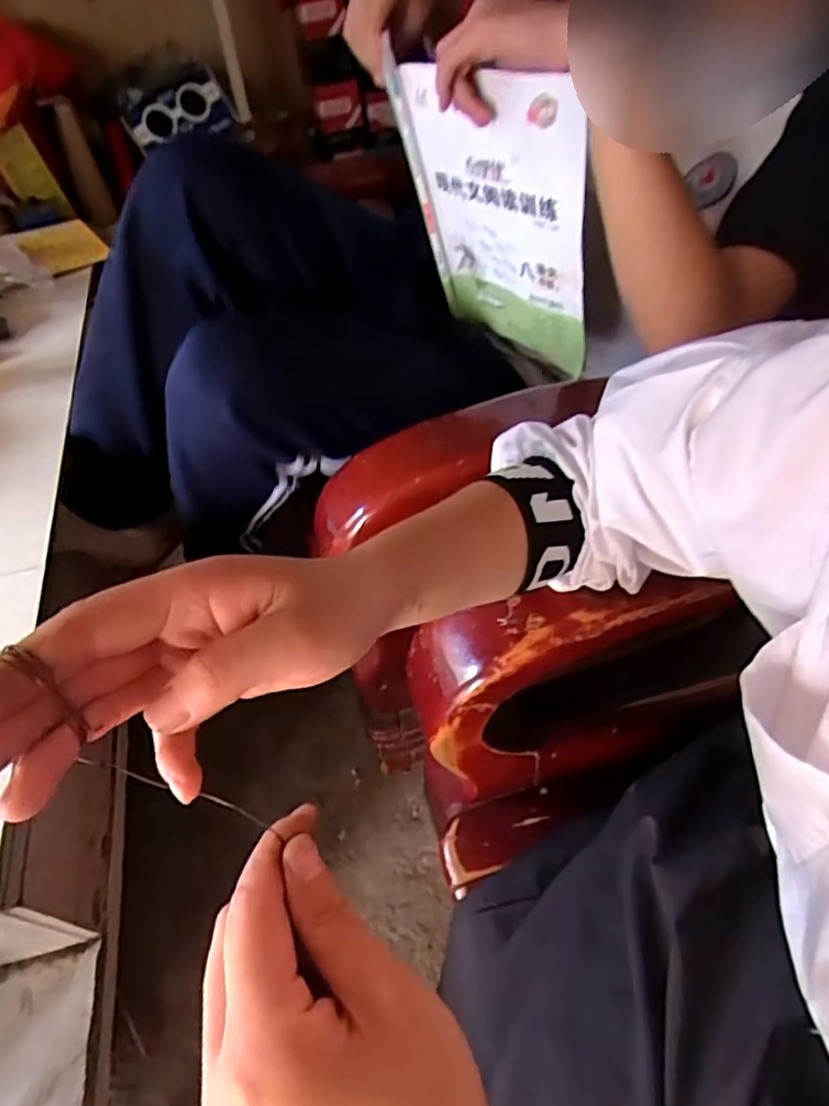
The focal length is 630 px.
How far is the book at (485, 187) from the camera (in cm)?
65.5
